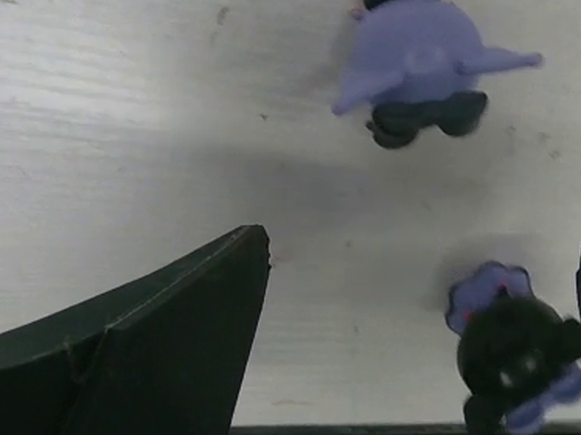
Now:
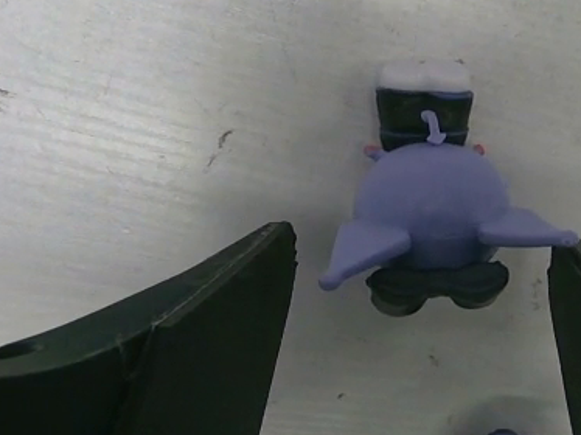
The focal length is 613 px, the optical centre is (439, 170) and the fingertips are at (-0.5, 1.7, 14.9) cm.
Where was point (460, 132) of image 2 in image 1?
out of view
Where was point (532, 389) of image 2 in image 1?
[514, 225]
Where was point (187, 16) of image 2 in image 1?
out of view
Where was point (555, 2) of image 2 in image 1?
out of view
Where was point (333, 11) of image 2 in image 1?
out of view
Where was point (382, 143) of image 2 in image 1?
[366, 4]
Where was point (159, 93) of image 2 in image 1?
out of view
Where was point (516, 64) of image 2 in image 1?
out of view
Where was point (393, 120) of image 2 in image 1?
out of view
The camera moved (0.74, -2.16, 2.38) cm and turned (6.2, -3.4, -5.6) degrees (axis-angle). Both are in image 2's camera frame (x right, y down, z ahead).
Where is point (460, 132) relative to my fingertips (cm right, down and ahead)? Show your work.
Match in image 1: out of view, so can't triangulate
Depth ≈ 14.5 cm
Right of the camera = (x - centre x) × depth / focal length = (460 - 439) × 14.5 / 613 = 0.5 cm
Down from the camera = (y - centre y) × depth / focal length = (132 - 170) × 14.5 / 613 = -0.9 cm
Offset = (right, down, depth) - fingertips = (0.5, -0.9, 14.5) - (-0.5, 1.7, 14.9) = (1.0, -2.6, -0.4) cm
Between the fingers? no
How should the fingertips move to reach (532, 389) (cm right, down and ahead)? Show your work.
Match in image 1: (514, 225)
Lens distortion: small
With the camera's turn undone = (514, 225) rotated by (-6.2, 3.4, 5.6) degrees = (544, 303)
Disparity in y = 303 - 389 = -86 px
Pixels from centre = 303 - 170 = 133 px
Depth = (focal length × move down - pixels from centre × move ahead) / disparity = (613 × (-2.16) - 133 × 2.38) / (-86) = (-1324.08 - 316.54) / (-86) = -1640.62 / (-86) = 19.1 cm
Right of the camera = (x - centre x) × depth / focal length = (532 - 439) × 19.1 / 613 = 2.9 cm
Down from the camera = (y - centre y) × depth / focal length = (389 - 170) × 19.1 / 613 = 6.8 cm
Offset = (right, down, depth) - fingertips = (2.9, 6.8, 19.1) - (-0.5, 1.7, 14.9) = (3.4, 5.1, 4.2) cm
Between the fingers? no
